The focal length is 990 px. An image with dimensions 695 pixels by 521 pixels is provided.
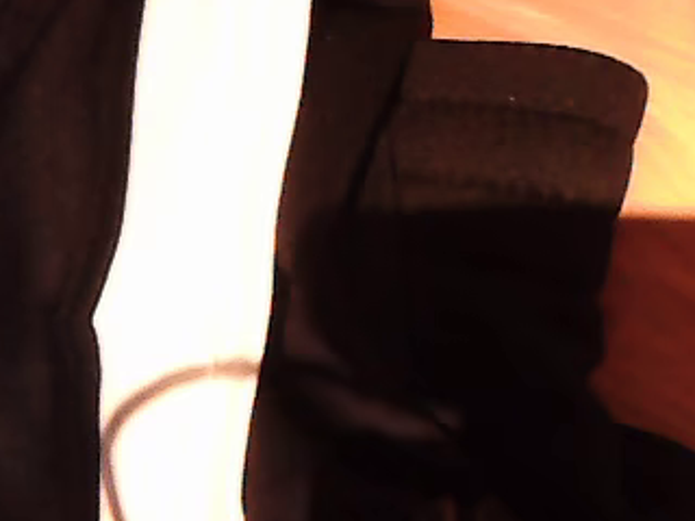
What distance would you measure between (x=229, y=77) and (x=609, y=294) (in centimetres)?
9.1

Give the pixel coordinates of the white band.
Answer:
[207, 233]

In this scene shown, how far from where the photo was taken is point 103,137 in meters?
0.229

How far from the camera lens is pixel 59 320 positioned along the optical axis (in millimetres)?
230

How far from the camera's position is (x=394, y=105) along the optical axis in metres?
0.213

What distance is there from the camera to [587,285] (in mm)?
200

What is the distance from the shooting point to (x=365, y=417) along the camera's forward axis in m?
0.198

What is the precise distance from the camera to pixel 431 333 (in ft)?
0.651

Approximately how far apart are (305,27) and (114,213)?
6.1 centimetres

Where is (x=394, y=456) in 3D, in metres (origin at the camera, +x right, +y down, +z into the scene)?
(0.009, 0.040, 0.196)

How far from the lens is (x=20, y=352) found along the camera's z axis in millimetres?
231

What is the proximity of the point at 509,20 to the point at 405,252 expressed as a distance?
0.063 metres

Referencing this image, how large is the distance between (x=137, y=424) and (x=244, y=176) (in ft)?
0.196

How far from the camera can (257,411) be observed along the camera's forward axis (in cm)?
20.6

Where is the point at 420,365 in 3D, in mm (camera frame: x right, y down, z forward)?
(15, 21, 197)
